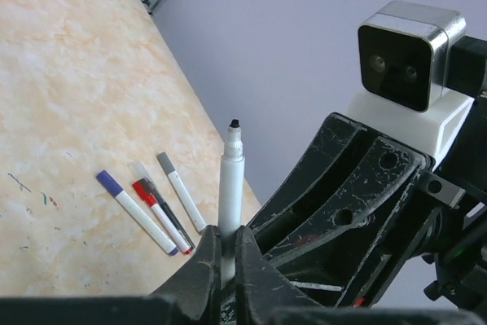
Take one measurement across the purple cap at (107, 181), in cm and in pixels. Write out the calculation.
True span ≈ 3.0 cm
Edges: (99, 173), (119, 193)
Apparent span = sqrt((119 - 99)^2 + (193 - 173)^2) = 28 px
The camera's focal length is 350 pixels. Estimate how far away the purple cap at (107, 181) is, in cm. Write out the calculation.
Distance = focal length * true span / apparent span = 350 * 3.0 / 28 = 37.5 cm
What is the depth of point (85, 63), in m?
0.461
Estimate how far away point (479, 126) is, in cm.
20.5
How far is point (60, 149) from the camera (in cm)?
36.4
